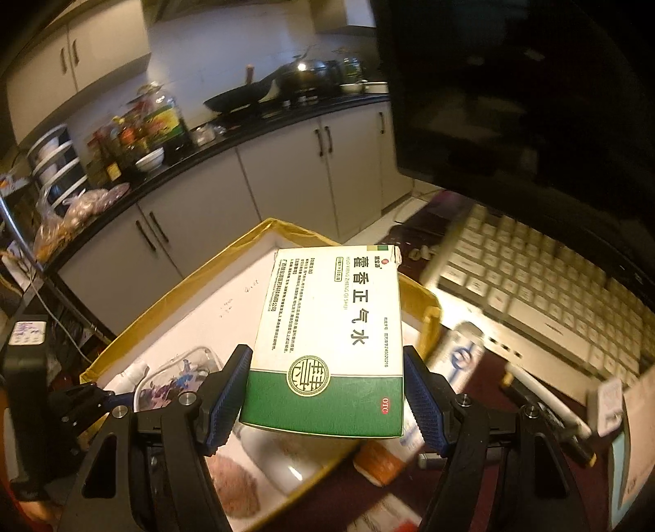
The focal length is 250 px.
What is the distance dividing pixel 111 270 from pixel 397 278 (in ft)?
3.011

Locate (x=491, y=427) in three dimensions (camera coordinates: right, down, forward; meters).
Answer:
(0.058, 0.049, 0.061)

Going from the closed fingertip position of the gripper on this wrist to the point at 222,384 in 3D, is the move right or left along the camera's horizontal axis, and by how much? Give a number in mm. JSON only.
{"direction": "left", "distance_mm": 39}

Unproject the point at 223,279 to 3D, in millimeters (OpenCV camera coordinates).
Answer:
(-117, -4, 282)

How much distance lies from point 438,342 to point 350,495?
14.8cm

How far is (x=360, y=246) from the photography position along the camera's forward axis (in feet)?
0.461

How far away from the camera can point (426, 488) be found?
0.124 metres

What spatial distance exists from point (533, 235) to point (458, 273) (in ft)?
0.384

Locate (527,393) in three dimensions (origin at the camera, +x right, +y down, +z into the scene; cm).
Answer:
(16.6, 9.0, 13.9)

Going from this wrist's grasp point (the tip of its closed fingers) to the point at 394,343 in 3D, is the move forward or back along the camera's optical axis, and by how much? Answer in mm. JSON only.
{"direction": "back", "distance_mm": 24}

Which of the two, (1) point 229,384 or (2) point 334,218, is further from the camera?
(2) point 334,218

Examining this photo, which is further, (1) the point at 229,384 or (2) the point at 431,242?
(2) the point at 431,242

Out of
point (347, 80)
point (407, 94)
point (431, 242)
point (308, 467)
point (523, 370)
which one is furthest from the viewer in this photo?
point (347, 80)

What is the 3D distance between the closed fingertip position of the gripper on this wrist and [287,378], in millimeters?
31

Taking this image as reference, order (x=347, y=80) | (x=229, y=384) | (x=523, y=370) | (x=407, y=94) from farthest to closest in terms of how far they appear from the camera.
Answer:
1. (x=347, y=80)
2. (x=407, y=94)
3. (x=523, y=370)
4. (x=229, y=384)

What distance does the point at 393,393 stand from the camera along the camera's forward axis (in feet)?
0.303

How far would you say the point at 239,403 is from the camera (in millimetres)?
94

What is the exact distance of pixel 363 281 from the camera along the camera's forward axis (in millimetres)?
126

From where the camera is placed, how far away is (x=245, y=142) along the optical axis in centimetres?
76.0

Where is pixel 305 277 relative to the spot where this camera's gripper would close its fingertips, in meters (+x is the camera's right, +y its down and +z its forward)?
(-0.010, -0.039, 0.005)

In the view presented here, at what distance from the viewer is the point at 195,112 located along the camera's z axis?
917 millimetres

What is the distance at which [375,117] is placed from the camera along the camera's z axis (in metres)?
1.069

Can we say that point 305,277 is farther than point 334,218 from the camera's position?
No

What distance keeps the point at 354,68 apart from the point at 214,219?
1.228 meters

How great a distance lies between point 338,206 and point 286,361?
47.44 inches

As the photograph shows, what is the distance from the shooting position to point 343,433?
87 millimetres

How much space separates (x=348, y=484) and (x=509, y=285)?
219 millimetres
